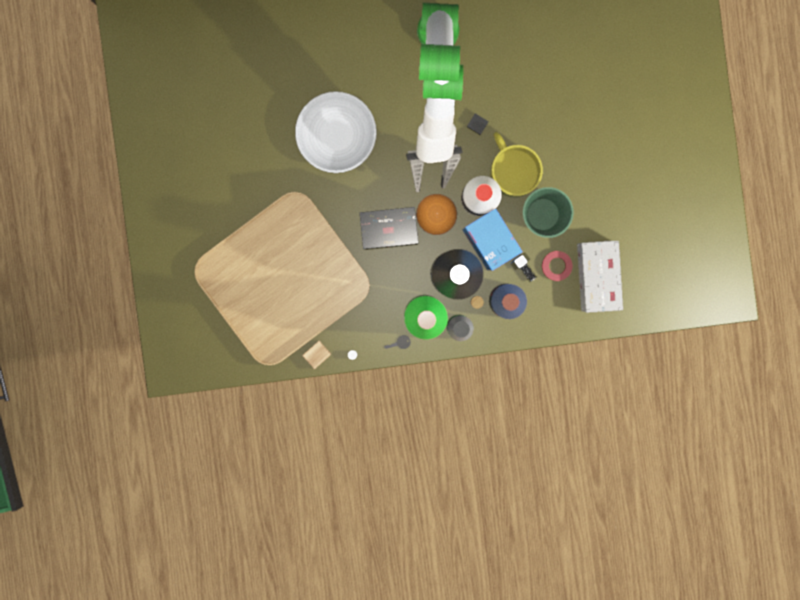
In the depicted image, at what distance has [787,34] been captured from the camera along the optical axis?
3717mm

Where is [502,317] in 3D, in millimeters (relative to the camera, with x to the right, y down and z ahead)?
(186, 32, 2819)

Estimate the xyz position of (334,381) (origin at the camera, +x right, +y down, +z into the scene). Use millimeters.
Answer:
(-157, 196, 3735)

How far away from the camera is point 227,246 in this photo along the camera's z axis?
2912mm

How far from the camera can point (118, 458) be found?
373.9 cm

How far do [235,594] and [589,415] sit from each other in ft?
3.136

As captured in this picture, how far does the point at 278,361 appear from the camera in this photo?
2897 millimetres

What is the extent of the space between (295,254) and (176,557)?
114.4 centimetres

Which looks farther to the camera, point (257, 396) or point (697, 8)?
point (257, 396)

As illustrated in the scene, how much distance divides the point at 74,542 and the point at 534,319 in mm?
1435

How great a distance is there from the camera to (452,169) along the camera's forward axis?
109.51 inches

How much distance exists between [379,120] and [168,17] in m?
0.439

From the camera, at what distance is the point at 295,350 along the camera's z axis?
2.890 meters

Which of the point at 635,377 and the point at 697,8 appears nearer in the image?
the point at 697,8

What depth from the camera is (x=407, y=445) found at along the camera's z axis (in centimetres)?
373.8

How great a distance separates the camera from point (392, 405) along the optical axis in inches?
147.08

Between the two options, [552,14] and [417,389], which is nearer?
[552,14]
